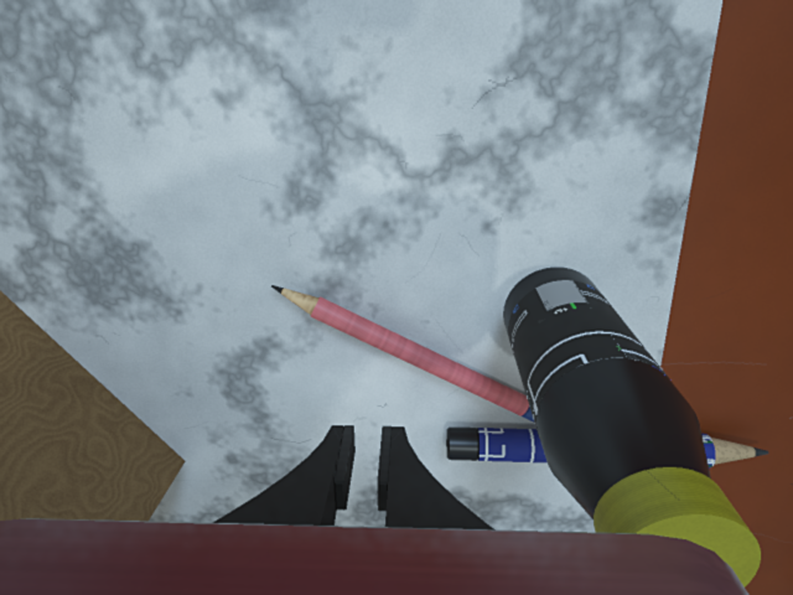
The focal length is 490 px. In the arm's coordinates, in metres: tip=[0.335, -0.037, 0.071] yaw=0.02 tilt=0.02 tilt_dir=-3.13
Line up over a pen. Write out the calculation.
Pen: at (410, 351)
Going straight down, the gripper lands at: (393, 279)
Gap right in the picture: about 0.007 m
Gap up in the picture: about -0.030 m
Picture right, in the arm's axes = (cos(yaw), sin(yaw)) = (cos(0.02), sin(0.02)) = (1.000, 0.020)
Picture up, in the arm's axes = (-sin(yaw), cos(yaw)) = (-0.020, 1.000)
Move = gap right * picture right + gap up * picture up = 0.007 * (1.000, 0.020) + (-0.030) * (-0.020, 1.000) = (0.008, -0.030) m
Goal = tip + move = (0.335, -0.037) + (0.008, -0.030) = (0.343, -0.067) m
Length of the move = sqrt(0.008^2 + (-0.030)^2) = 0.031 m
Lined up before moving (within 0.02 m)? 0.031 >= 0.02, so no
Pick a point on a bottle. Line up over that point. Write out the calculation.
Bottle: at (616, 420)
Going straight down, the gripper lands at: (393, 279)
Gap right in the picture: about 0.061 m
Gap up in the picture: about 0.003 m
Picture right, in the arm's axes = (cos(yaw), sin(yaw)) = (cos(0.02), sin(0.02)) = (1.000, 0.020)
Picture up, in the arm's axes = (-sin(yaw), cos(yaw)) = (-0.020, 1.000)
Move = gap right * picture right + gap up * picture up = 0.061 * (1.000, 0.020) + 0.003 * (-0.020, 1.000) = (0.061, 0.004) m
Goal = tip + move = (0.335, -0.037) + (0.061, 0.004) = (0.396, -0.033) m
Length of the move = sqrt(0.061^2 + 0.004^2) = 0.061 m
Lined up before moving (within 0.02 m)? 0.061 >= 0.02, so no
